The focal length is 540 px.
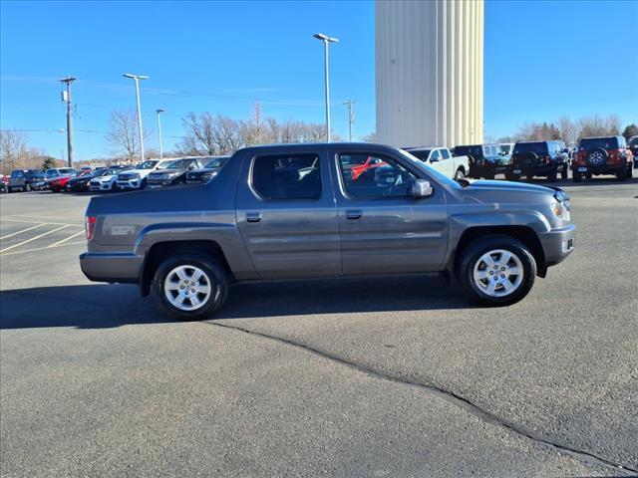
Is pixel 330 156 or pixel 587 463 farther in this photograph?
pixel 330 156

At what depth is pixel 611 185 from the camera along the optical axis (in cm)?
2080

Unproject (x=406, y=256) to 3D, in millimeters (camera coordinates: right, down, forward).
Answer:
(913, 183, 5629)

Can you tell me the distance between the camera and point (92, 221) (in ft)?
18.7

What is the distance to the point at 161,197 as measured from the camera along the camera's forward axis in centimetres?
561

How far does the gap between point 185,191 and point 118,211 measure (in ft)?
2.41

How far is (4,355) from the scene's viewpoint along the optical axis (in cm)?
511

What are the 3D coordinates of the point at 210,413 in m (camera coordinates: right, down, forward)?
(-0.74, 1.19, 3.66)

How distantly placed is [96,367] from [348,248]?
262 cm

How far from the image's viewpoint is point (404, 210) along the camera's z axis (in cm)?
553

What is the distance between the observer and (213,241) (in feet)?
18.6

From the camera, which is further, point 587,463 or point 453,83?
point 453,83

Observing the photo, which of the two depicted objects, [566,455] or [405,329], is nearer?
[566,455]

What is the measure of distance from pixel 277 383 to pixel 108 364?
1.63 metres

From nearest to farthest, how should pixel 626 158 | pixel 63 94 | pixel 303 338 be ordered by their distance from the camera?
pixel 303 338 < pixel 626 158 < pixel 63 94

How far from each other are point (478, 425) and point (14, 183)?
1850 inches

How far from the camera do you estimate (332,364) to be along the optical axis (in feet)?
14.3

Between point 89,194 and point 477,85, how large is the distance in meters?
25.5

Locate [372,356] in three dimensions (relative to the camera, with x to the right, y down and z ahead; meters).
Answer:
(0.45, 0.98, 4.49)

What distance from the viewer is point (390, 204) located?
554 cm

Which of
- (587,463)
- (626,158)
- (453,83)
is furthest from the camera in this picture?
(453,83)

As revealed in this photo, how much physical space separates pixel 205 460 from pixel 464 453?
1.47 meters

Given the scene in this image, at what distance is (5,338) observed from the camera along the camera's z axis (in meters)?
5.62
